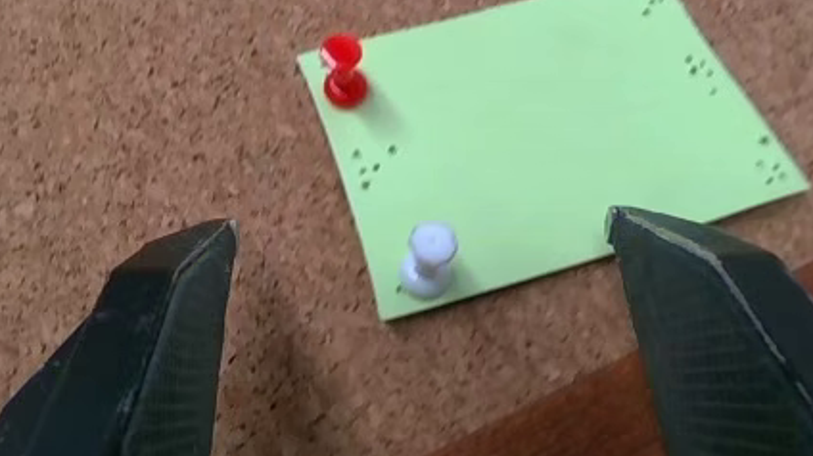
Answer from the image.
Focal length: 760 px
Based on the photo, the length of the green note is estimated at 72 mm.
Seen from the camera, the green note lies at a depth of 132 mm.
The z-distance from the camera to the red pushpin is 123 mm.
